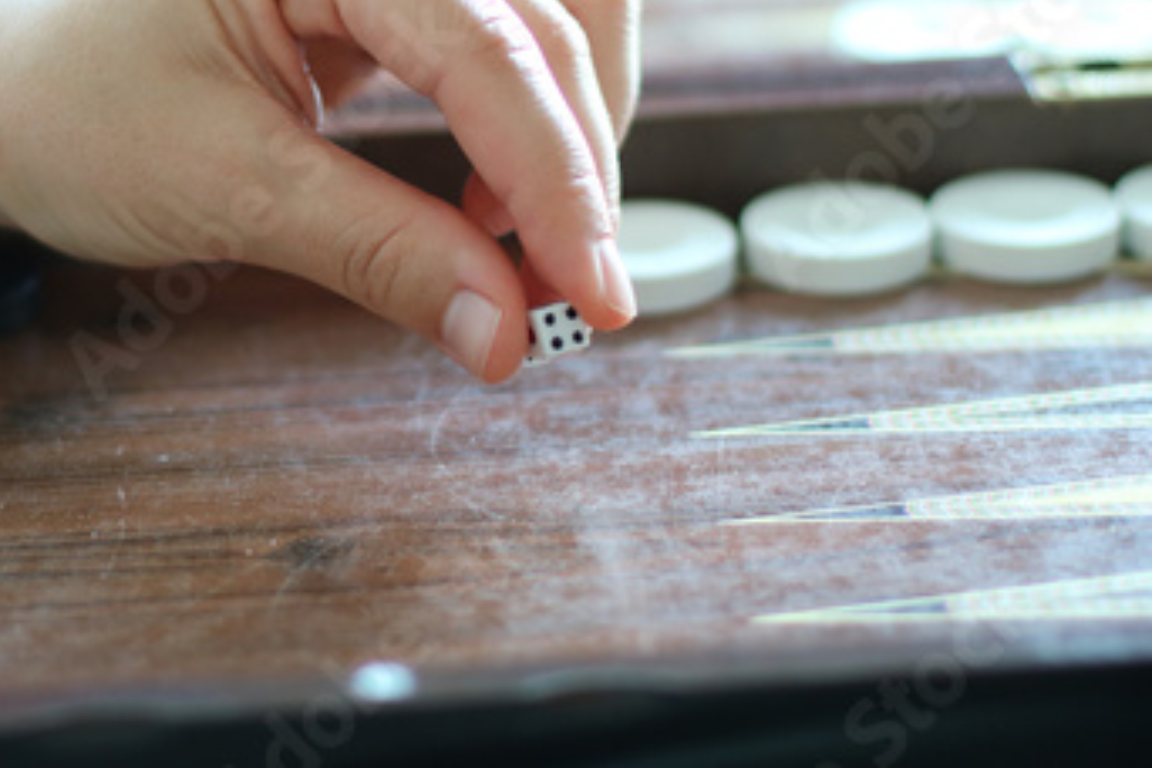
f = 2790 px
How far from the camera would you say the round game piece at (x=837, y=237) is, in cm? In this image, the depth of the round game piece at (x=837, y=237) is roughly 44.3 cm.
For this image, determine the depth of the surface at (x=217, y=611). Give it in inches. The surface at (x=217, y=611) appears at a camera distance of 14.3 in.
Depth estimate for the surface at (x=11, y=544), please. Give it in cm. The estimated depth of the surface at (x=11, y=544) from the camera is 38.2 cm.
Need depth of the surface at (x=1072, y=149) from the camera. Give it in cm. The estimated depth of the surface at (x=1072, y=149) from the camera is 46.3 cm.
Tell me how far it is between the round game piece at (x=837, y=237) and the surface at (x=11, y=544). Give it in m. As the crow flies, the round game piece at (x=837, y=237) to the surface at (x=11, y=544) is 0.145 m.
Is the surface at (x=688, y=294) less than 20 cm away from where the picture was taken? Nope.
